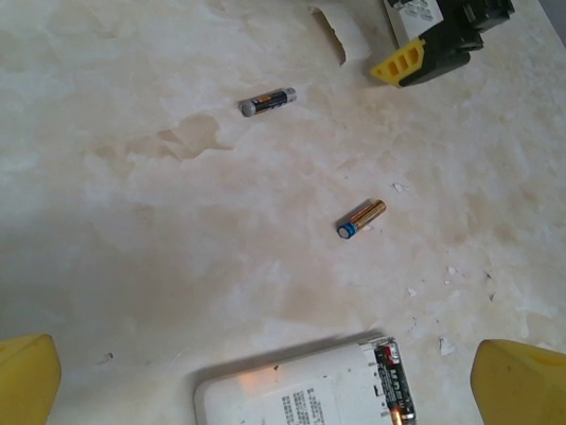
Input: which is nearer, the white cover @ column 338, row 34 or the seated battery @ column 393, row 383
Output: the seated battery
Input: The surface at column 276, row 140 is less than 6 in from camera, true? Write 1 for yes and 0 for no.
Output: 0
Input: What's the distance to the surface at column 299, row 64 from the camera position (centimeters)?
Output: 30.9 cm
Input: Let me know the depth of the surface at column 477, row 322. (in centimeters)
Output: 31.1 cm
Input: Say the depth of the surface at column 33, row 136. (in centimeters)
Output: 19.7 cm
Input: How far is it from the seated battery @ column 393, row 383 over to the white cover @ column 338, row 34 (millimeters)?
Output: 265 mm
